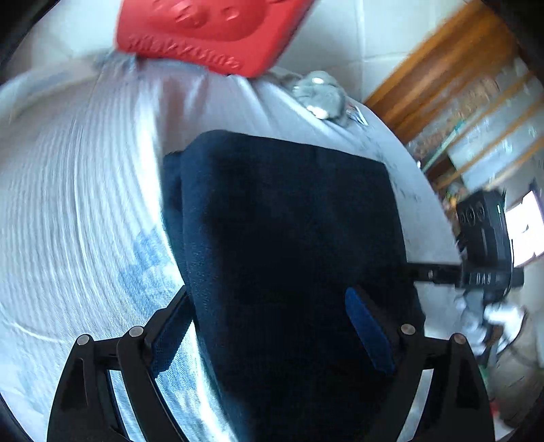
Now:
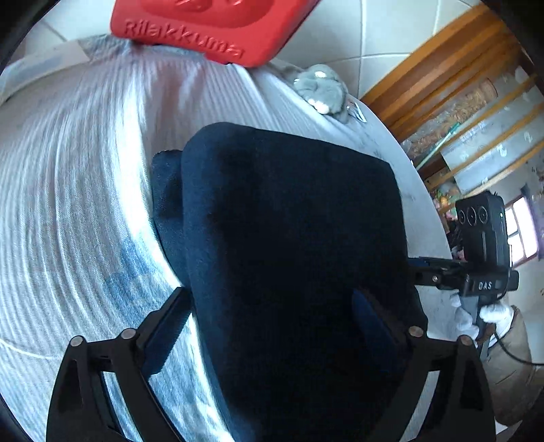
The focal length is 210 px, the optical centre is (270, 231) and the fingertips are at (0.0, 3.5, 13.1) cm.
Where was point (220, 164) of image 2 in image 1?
[216, 169]
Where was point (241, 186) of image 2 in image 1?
[236, 192]
